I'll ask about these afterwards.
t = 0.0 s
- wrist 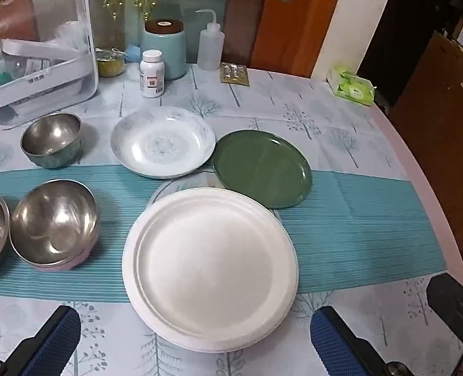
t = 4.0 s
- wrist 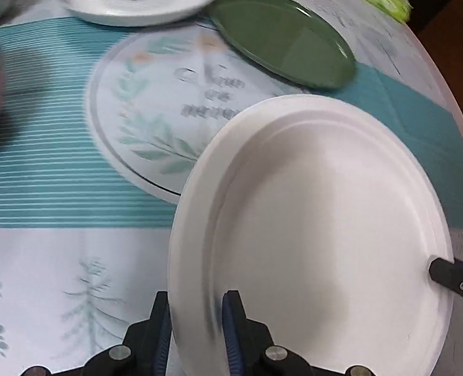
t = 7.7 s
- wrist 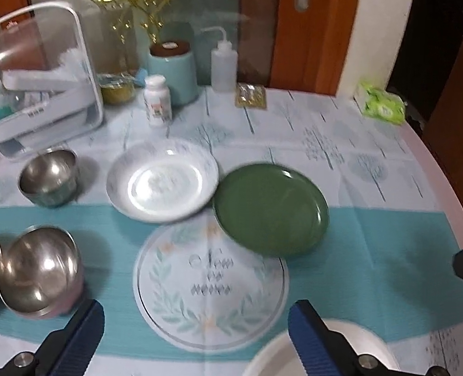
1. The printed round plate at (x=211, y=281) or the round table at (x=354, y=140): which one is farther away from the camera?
round table
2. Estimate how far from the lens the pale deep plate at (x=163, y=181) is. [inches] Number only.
17.6
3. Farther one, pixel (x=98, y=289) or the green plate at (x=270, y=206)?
green plate at (x=270, y=206)
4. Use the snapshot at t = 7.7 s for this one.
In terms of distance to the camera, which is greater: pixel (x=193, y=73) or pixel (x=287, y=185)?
pixel (x=193, y=73)
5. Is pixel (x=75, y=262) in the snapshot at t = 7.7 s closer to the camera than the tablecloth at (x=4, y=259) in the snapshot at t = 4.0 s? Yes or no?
no
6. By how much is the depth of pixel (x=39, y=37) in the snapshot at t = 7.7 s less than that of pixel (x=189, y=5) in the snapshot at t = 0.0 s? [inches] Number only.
8.5
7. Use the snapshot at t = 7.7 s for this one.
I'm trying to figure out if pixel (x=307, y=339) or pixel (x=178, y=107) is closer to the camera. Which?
pixel (x=307, y=339)
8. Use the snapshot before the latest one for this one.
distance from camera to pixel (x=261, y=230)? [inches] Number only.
5.8
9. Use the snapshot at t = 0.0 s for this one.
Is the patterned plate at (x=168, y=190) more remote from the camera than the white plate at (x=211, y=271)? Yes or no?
yes
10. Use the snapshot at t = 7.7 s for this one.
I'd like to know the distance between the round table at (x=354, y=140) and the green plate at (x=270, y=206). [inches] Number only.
12.0
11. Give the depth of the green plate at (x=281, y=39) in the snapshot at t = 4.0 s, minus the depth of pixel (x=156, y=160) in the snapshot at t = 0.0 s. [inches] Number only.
-6.6
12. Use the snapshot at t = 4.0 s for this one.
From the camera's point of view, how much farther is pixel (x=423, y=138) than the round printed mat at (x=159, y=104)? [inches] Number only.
4.7
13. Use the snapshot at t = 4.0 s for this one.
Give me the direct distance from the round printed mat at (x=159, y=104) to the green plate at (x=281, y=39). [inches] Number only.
6.8
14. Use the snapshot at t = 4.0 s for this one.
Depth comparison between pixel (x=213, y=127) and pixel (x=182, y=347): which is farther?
pixel (x=213, y=127)
